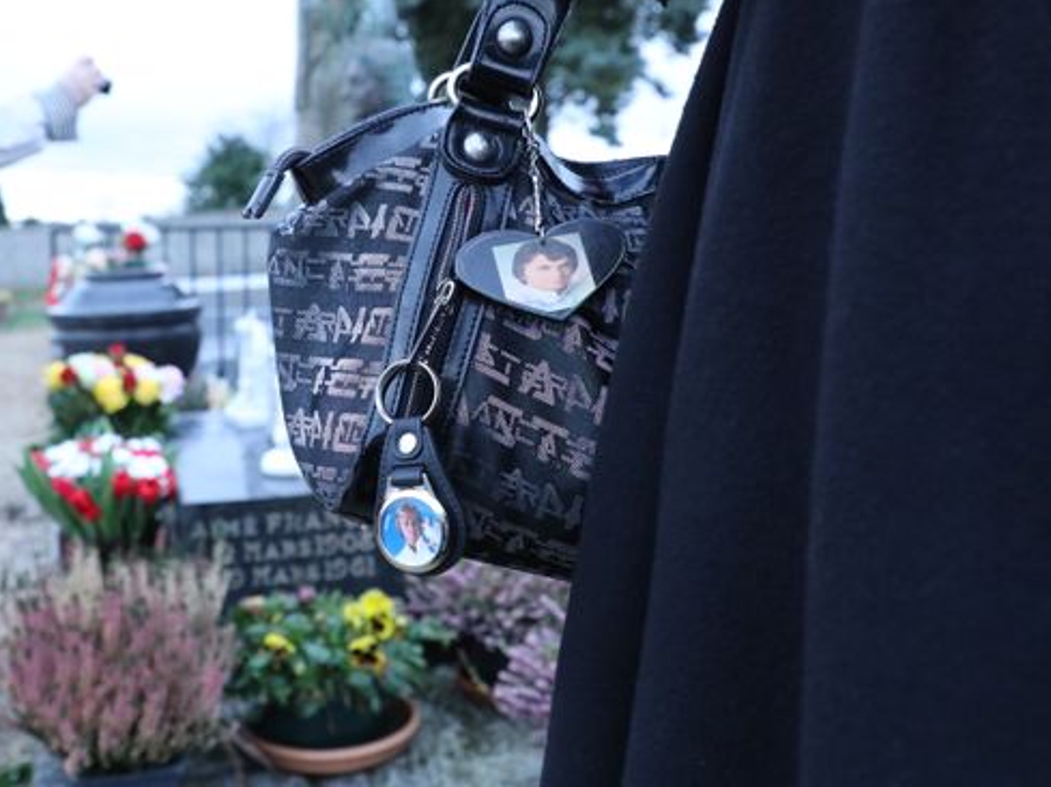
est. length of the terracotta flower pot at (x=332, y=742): 0.32 m
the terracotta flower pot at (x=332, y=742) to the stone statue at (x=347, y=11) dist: 2.24 m
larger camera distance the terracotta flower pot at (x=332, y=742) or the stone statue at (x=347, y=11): the stone statue
